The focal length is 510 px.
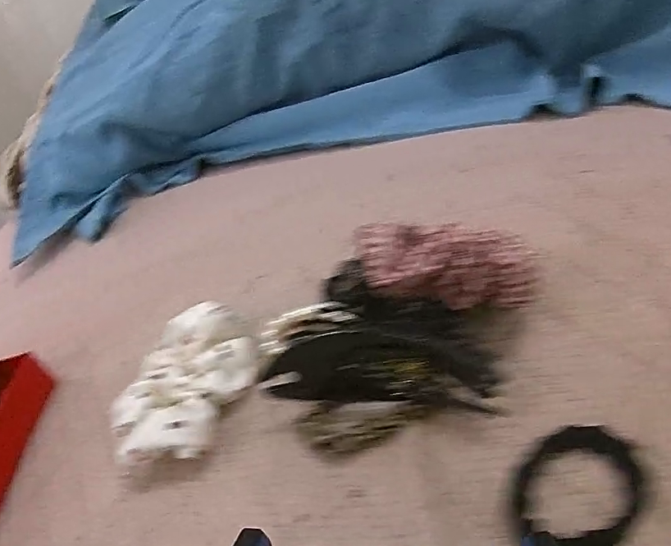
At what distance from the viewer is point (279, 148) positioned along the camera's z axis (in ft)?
1.670

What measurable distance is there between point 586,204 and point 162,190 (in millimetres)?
470

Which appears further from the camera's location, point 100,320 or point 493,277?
point 100,320

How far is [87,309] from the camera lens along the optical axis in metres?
0.427

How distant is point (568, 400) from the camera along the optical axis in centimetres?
19.4

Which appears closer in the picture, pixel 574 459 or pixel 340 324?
pixel 574 459

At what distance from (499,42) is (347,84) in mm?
156

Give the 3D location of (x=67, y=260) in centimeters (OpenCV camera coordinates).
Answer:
(-31.9, -3.3, 54.8)

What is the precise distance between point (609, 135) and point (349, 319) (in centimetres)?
27.4

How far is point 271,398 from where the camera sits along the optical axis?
0.257 m

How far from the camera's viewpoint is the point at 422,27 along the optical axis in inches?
17.32

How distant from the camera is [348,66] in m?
0.483

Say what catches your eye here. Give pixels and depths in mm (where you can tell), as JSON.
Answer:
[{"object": "soft white scrunchie", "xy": [182, 396], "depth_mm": 252}, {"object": "black ruffled hair tie", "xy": [580, 494]}]

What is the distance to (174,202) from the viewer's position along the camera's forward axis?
0.531 metres

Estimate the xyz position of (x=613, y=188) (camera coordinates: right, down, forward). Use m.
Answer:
(0.177, -0.065, 0.294)

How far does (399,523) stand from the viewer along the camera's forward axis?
0.179 meters

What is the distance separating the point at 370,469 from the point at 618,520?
0.106m

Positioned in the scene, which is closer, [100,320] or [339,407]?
[339,407]
